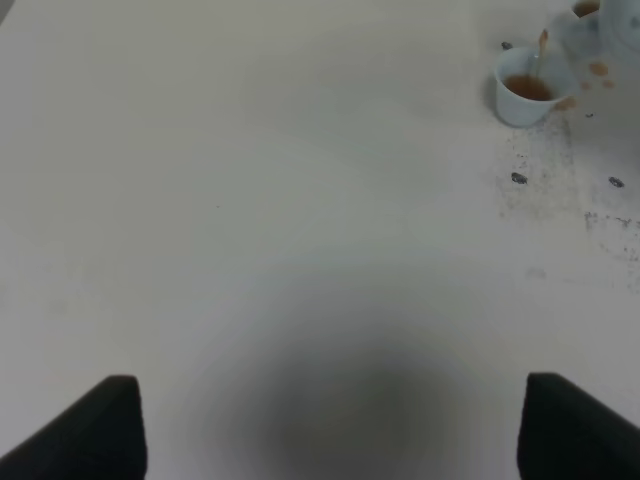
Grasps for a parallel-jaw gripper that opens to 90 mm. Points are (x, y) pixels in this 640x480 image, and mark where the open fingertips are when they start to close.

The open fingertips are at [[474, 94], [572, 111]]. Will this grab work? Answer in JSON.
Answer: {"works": true}

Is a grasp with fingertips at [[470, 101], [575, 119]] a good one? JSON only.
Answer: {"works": true}

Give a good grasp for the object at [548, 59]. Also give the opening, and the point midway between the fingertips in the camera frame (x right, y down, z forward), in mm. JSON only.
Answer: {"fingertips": [[472, 84], [575, 120]], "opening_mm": 81, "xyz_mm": [150, -107, 462]}

